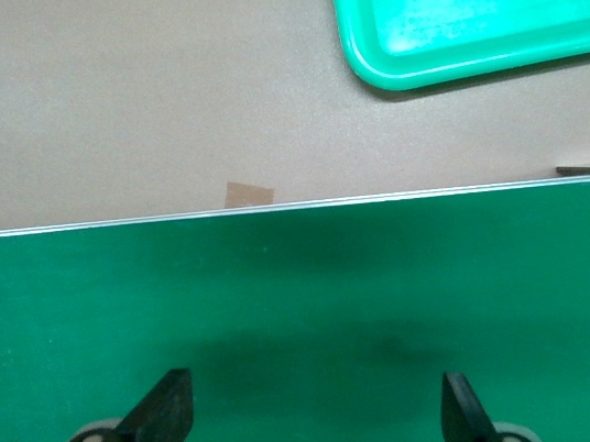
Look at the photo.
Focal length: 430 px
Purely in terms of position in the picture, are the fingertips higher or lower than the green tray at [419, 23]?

lower

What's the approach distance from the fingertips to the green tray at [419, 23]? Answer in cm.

9.9 centimetres

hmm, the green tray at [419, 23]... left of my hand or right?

right

